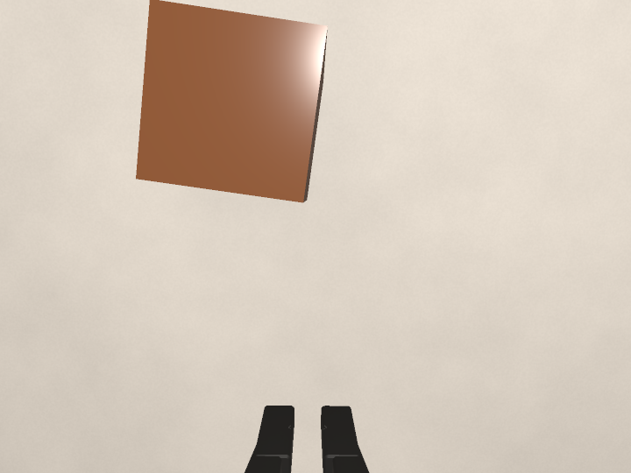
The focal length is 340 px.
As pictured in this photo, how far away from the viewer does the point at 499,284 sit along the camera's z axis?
0.123m

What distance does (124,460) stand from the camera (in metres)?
0.132

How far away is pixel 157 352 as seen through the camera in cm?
12.6

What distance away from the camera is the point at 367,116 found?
11.6 centimetres

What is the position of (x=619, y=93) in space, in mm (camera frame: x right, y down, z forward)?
(102, -48, 115)

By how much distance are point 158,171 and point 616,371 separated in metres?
0.169

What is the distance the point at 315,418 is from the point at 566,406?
0.311ft

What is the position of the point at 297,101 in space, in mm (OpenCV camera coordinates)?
(-4, -31, 78)

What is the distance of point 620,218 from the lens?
0.396 ft

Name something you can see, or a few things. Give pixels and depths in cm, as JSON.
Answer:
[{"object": "block", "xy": [230, 101], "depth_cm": 7.8}]

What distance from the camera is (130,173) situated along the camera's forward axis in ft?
0.388

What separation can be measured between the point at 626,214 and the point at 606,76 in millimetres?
47

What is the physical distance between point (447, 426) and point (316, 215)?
94 mm

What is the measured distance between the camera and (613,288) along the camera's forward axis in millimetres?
124

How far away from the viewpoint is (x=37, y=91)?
115mm
